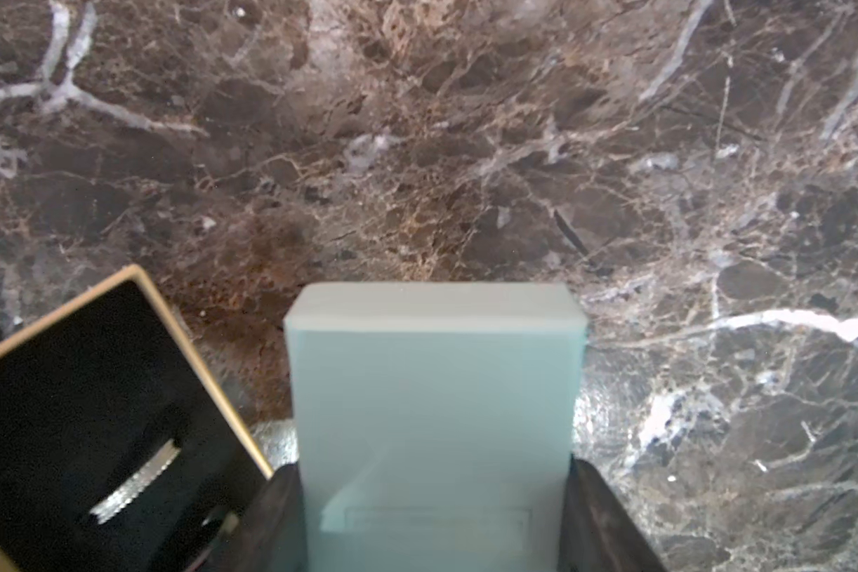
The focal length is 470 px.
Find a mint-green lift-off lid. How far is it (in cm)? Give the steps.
Location: (434, 373)
Opposite edges: (299, 455), (569, 455)
Size in pixels = 569 - 299 = 270 px
Physical size ≈ 4.9 cm
Depth = focal length × physical size / size in pixels = 470 × 4.9 / 270 = 8.5 cm
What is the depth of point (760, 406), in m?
0.154
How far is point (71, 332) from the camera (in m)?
0.102
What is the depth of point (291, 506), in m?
0.085
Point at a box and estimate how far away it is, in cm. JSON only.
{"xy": [88, 408], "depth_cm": 10.3}
